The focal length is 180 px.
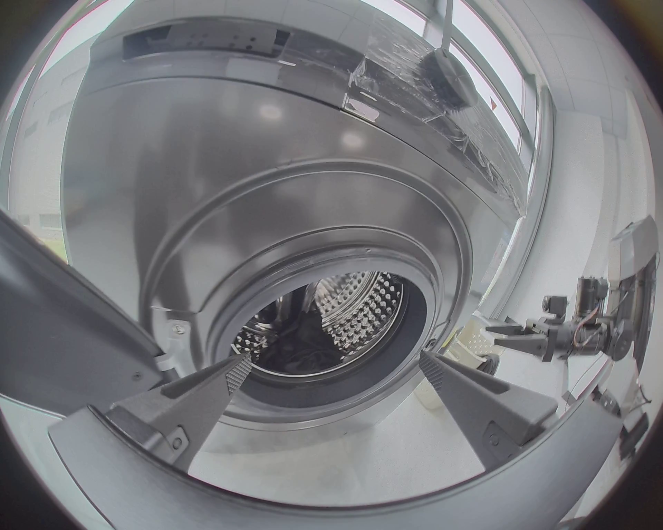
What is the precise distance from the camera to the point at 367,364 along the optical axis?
34.6cm

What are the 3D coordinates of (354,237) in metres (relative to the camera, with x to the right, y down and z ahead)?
(0.020, -0.023, 0.149)

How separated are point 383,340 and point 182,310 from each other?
13.70 inches

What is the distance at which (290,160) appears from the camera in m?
0.101

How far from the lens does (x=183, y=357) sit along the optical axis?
139mm

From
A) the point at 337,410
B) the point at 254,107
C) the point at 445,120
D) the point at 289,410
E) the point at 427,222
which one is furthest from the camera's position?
the point at 337,410

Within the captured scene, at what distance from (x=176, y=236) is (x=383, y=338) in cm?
37.5

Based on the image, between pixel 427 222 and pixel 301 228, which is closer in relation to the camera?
pixel 301 228

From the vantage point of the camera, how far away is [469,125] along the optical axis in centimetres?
11.6

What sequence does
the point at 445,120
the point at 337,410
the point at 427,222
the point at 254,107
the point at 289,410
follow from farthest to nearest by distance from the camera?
the point at 337,410
the point at 289,410
the point at 427,222
the point at 445,120
the point at 254,107

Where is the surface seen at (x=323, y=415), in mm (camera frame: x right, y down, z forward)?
(-15, 304, 297)

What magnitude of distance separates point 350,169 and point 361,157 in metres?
0.012

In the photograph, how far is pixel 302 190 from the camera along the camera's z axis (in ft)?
0.377

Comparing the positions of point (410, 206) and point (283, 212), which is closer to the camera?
point (283, 212)

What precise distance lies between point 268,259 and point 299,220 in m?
0.038

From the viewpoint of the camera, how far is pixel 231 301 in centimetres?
13.4

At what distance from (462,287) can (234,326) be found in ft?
1.028

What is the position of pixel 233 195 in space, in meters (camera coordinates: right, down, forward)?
(-0.062, -0.044, 0.100)

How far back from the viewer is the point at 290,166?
0.103 m

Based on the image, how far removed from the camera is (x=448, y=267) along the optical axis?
0.213 metres

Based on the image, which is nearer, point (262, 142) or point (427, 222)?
point (262, 142)

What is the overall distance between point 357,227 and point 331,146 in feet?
0.218

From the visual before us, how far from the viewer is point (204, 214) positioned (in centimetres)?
9.9
